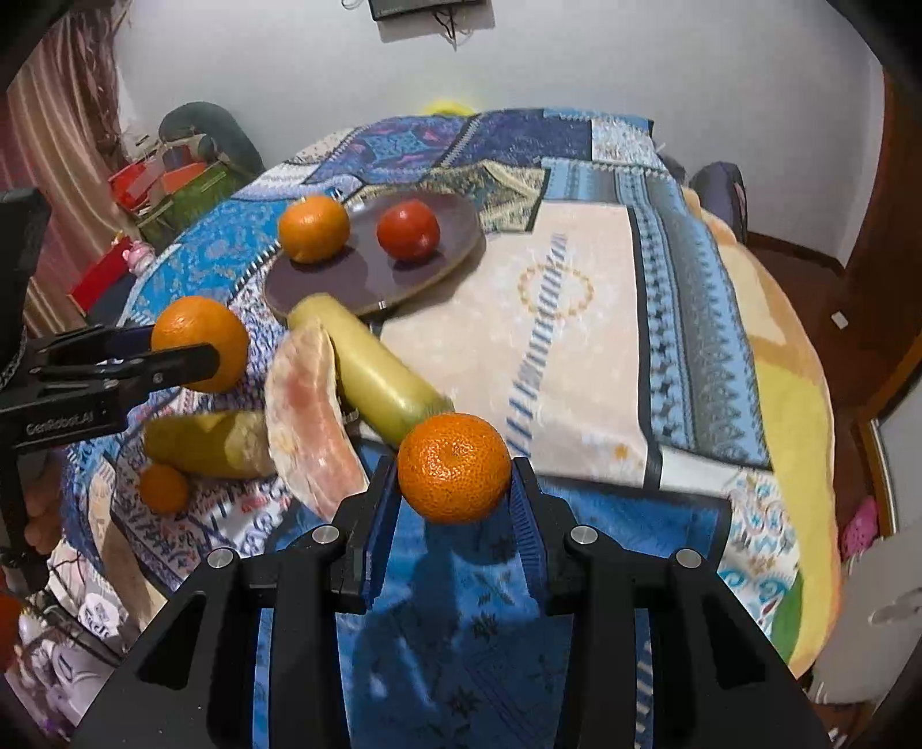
**Question:** how wide would u say the mandarin is
A: 1.4 inches
B: 0.6 inches
C: 0.9 inches
D: 0.4 inches
**Answer:** A

**Question:** Tell me the distance between the camera and the mandarin.
A: 19.1 inches
B: 4.0 inches
C: 8.7 inches
**Answer:** B

